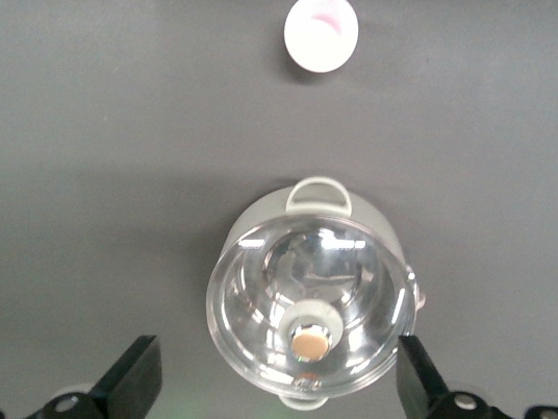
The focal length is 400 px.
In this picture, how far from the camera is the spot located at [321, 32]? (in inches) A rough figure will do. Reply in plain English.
By my estimate, the spot located at [321, 32] is 19 inches from the camera.
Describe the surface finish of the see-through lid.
It is smooth and glossy, with bright reflections across it.
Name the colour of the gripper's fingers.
Black
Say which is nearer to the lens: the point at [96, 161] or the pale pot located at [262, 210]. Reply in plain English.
Weighing the point at [96, 161] against the pale pot located at [262, 210] for camera distance, the nearer is the pale pot located at [262, 210].
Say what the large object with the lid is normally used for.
It is normally used for cooking food.
